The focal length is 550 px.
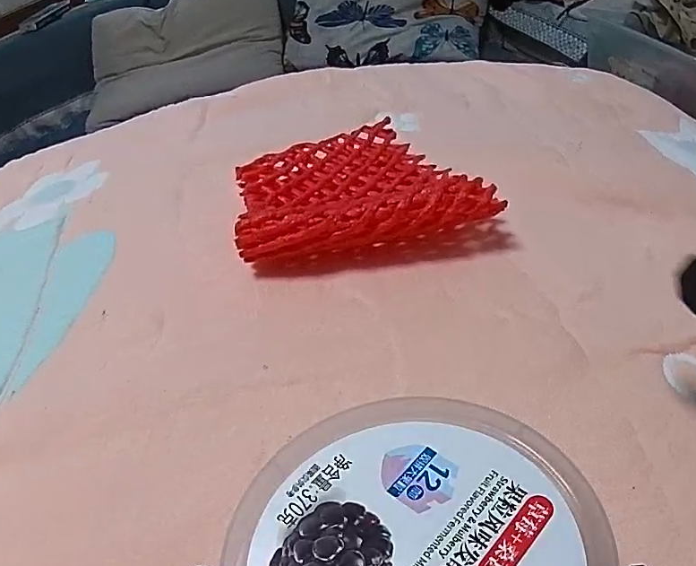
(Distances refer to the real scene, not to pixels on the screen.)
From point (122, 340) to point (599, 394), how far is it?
7.90 inches

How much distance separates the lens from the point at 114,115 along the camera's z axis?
57.80 inches

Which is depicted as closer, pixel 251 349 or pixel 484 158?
pixel 251 349

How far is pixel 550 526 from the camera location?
0.10 m

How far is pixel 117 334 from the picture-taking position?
0.24 m

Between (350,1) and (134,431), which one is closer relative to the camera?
(134,431)

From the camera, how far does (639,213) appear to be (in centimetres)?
28.2

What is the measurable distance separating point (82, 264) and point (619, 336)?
276mm

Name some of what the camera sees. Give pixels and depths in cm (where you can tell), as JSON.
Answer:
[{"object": "pink tablecloth", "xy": [597, 319], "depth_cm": 21.4}, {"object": "red foam fruit net", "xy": [365, 194]}]

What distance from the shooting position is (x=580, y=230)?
26.8cm

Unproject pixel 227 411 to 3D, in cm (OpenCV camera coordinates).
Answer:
(-4.5, 4.5, 19.4)

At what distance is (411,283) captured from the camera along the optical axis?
0.24 meters

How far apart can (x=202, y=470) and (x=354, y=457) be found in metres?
0.08

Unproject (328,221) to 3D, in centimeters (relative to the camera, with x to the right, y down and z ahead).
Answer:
(-0.9, -2.7, 23.5)

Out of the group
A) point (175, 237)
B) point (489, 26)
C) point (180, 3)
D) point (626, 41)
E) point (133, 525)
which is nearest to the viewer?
point (133, 525)

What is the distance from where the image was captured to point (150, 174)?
366 mm

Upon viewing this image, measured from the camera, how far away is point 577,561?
3.81 inches

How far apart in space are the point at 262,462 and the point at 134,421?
0.191 feet
